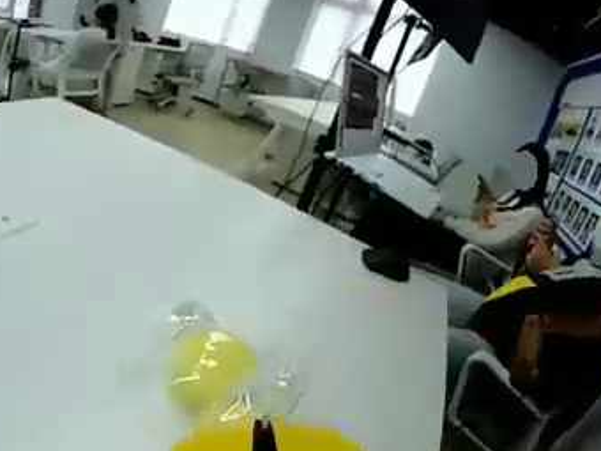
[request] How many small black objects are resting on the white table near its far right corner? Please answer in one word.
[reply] One
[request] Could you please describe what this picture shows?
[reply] A tilted view across a white table in a bright office-like room shows a yellow item in clear plastic and a small black object on the table, with people seated, chairs and desks beyond.
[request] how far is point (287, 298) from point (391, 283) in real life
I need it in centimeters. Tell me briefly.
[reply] As the crow flies, point (391, 283) to point (287, 298) is 23.1 cm.
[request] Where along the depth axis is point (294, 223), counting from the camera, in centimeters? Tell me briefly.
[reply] Seen from the camera, point (294, 223) lies at a depth of 70.4 cm.
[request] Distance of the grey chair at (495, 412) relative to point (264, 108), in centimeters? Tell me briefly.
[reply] The distance separating point (264, 108) and the grey chair at (495, 412) is roughly 191.1 cm.
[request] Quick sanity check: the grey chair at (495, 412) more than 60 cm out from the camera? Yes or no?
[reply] yes
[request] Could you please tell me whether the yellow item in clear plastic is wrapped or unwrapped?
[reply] It appears to be wrapped in clear, shiny plastic.
